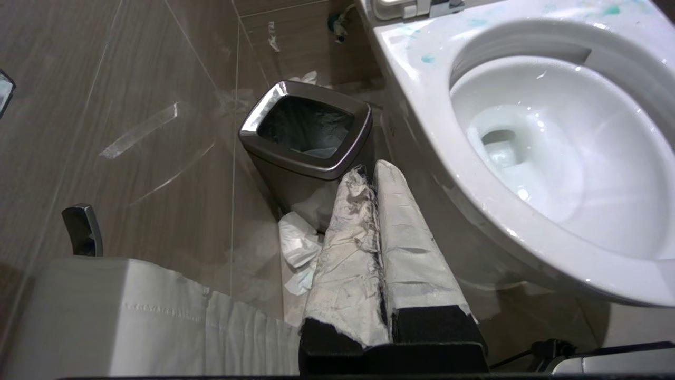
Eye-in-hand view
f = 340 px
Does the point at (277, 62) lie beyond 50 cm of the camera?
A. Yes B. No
A. Yes
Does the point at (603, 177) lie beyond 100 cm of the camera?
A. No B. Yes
A. No
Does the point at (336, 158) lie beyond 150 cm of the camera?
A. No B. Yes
A. No
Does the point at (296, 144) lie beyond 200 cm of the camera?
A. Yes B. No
B. No
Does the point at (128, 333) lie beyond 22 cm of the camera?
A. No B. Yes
A. No
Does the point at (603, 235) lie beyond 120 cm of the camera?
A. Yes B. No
B. No
